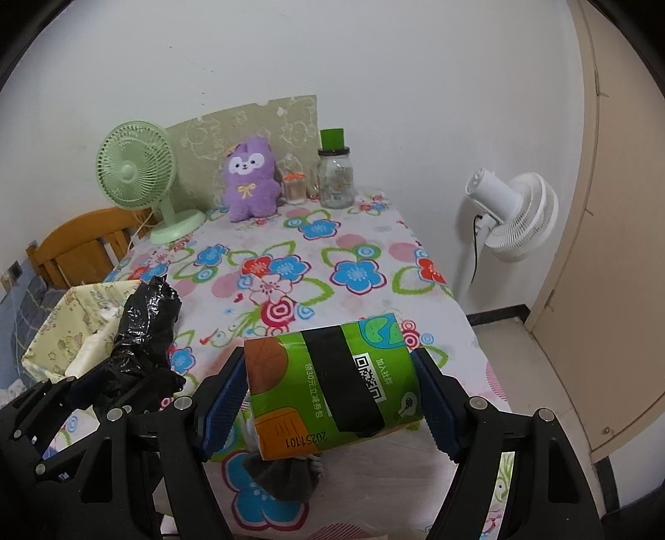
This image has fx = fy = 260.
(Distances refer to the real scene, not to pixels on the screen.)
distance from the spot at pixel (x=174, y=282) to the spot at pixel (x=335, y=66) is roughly 627 millimetres
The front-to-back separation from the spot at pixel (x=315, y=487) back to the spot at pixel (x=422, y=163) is 509 millimetres.
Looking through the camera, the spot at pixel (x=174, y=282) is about 399 millimetres away.
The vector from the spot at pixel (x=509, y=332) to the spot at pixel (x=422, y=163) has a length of 1009 millimetres.
